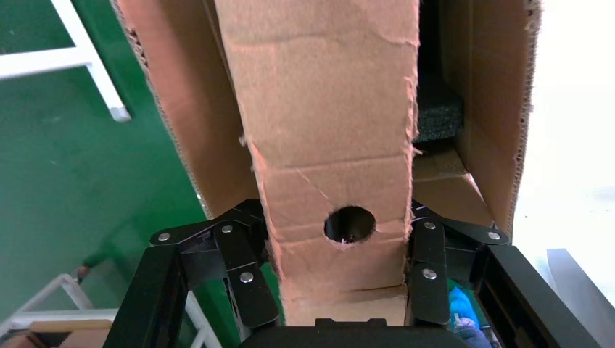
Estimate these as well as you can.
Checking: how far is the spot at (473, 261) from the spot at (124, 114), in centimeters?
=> 122.1
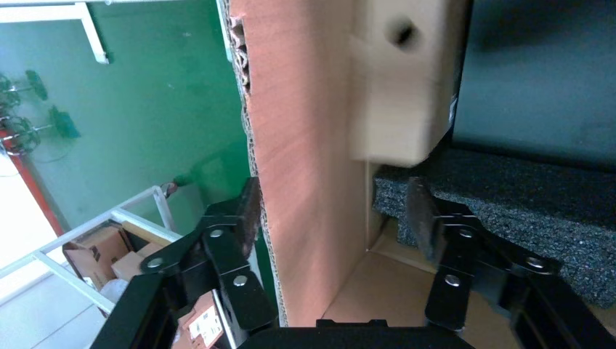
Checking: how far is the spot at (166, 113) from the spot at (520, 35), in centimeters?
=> 157.3
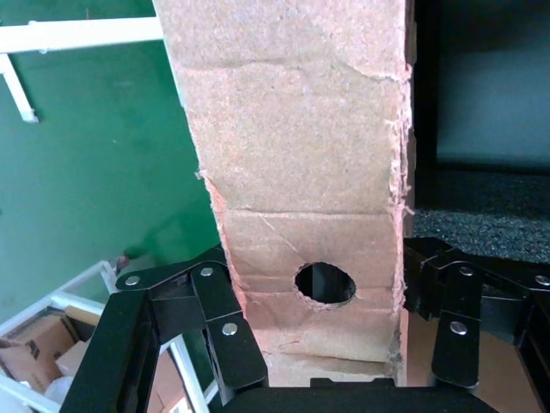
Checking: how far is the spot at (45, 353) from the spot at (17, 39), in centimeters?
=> 118.6
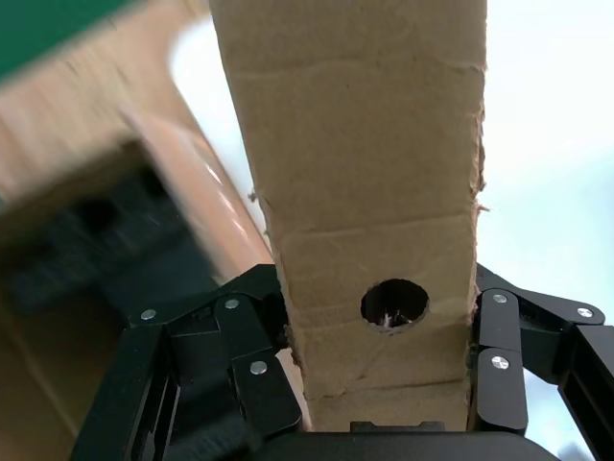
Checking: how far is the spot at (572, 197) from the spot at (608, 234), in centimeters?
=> 7.7
